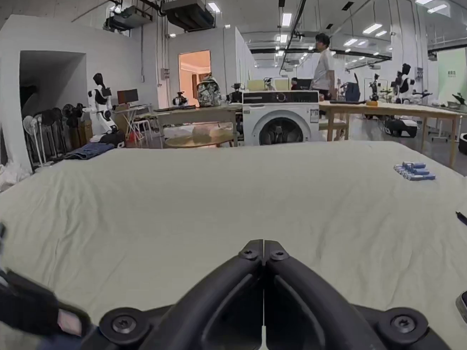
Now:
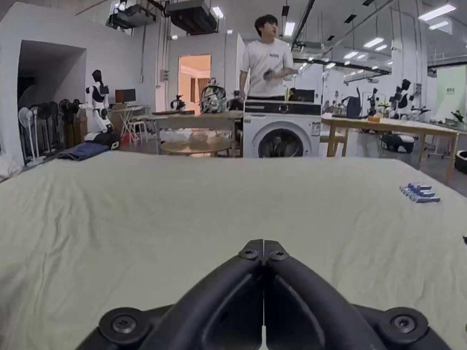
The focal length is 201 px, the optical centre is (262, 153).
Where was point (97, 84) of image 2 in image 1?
[99, 87]
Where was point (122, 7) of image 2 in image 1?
[118, 10]
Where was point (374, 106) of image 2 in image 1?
[376, 92]
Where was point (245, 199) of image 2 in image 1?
[241, 182]
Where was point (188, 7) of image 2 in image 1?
[184, 5]
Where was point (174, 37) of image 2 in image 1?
[173, 35]
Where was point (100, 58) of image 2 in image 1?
[100, 61]
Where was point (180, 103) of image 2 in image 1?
[182, 100]
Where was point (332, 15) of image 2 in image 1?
[329, 3]
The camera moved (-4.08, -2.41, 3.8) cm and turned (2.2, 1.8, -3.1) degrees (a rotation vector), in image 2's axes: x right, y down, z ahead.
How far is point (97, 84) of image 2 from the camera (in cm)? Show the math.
Same point in image 1: (99, 87)
Lens distortion: too large to triangulate
Depth by eye ~ 283.0 cm
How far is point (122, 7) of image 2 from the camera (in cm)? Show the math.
Same point in image 1: (118, 10)
Lens distortion: too large to triangulate
Depth by eye ~ 369.1 cm
